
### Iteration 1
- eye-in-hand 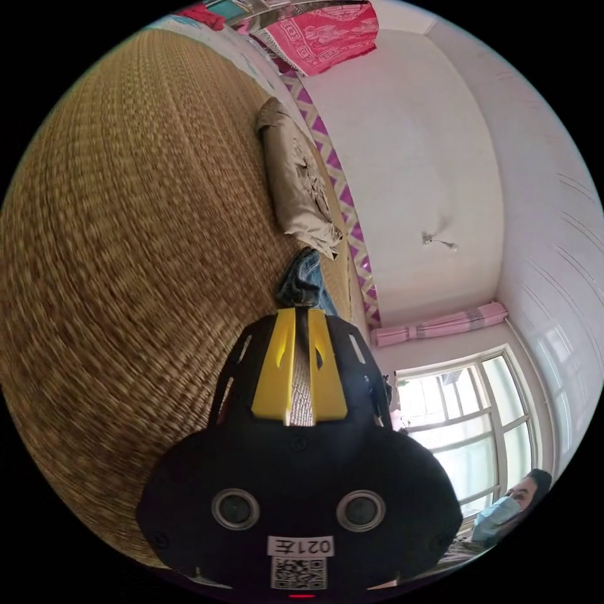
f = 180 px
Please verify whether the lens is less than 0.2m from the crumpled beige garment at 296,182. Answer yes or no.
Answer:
no
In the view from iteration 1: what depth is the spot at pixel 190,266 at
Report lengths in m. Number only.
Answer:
0.130
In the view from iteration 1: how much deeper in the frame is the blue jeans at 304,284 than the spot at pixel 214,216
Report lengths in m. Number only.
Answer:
0.098

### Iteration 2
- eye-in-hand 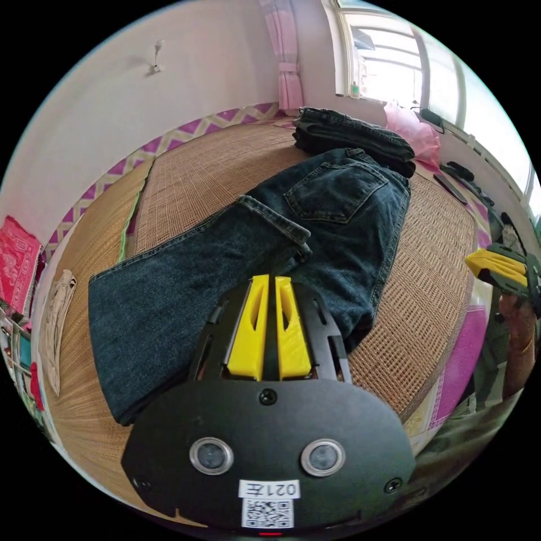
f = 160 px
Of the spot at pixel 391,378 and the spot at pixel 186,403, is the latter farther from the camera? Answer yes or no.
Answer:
no
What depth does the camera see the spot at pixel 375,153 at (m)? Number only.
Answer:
0.391
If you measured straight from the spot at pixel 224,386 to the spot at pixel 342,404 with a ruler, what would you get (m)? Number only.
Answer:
0.045
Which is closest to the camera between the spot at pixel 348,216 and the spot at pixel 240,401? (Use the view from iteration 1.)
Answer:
spot at pixel 240,401

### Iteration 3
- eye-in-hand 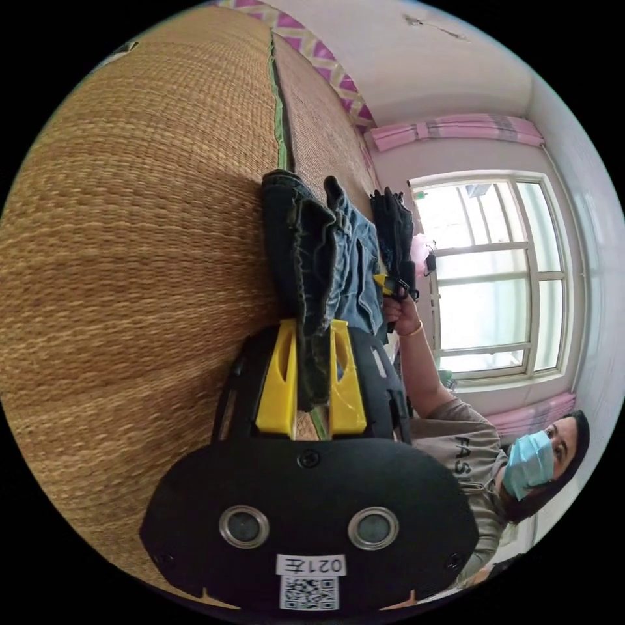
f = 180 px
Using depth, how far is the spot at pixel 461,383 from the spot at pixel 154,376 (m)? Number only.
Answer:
2.673
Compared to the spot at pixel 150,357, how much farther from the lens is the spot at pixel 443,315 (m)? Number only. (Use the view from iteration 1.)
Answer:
2.481
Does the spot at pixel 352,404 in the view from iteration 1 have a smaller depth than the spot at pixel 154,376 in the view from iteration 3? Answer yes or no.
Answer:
yes
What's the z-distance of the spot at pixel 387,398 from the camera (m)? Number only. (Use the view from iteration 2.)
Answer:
0.135
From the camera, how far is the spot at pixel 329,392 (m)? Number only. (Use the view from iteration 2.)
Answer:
0.048
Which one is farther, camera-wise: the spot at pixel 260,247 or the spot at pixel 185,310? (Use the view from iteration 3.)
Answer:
spot at pixel 260,247
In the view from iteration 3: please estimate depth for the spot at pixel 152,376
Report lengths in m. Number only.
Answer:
0.084
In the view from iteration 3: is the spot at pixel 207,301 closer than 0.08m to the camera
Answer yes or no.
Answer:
no
